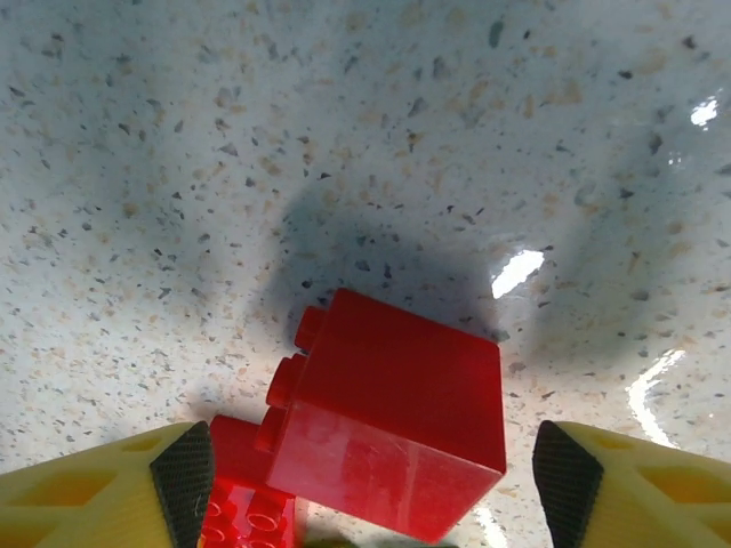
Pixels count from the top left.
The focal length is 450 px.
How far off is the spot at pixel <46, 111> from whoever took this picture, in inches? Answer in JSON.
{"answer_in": 3.4}
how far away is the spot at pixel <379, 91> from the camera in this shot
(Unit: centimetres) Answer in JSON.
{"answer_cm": 7.4}
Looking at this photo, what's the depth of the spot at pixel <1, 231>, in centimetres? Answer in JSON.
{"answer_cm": 10.8}
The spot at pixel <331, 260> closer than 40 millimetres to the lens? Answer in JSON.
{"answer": false}
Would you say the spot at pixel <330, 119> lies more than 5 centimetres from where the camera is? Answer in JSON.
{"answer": true}
